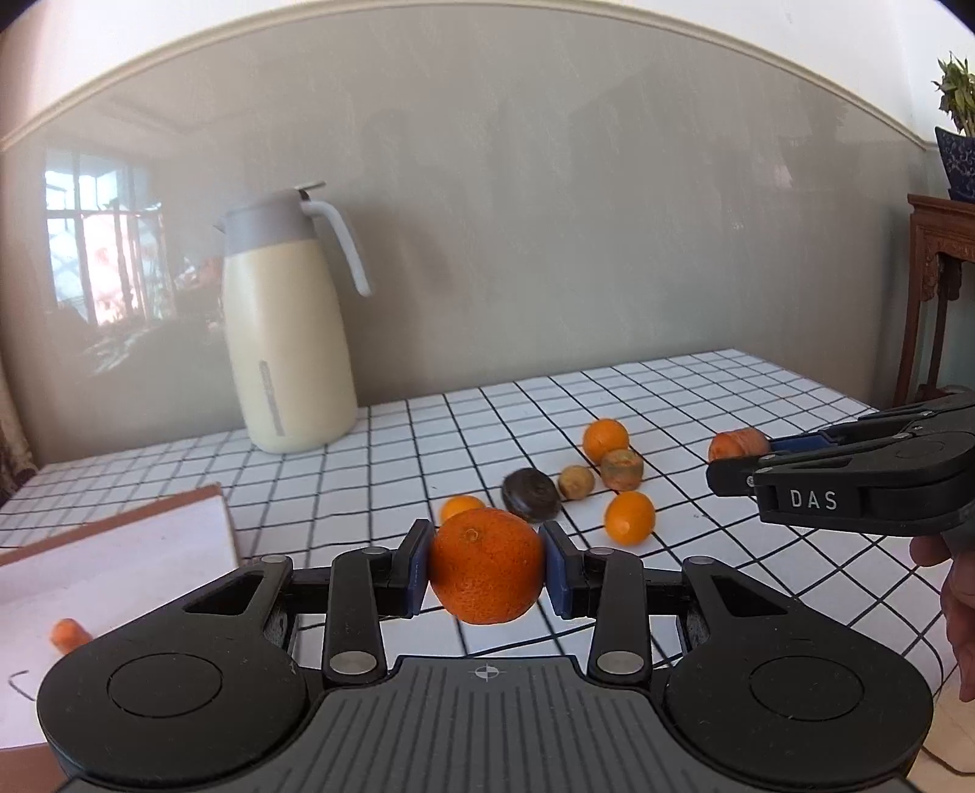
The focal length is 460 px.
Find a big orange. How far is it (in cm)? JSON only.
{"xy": [486, 565], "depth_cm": 12.1}
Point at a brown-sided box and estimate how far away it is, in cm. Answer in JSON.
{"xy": [116, 562], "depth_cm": 26.5}
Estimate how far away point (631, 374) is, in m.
0.589
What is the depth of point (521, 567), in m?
0.123
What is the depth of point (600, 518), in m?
0.317
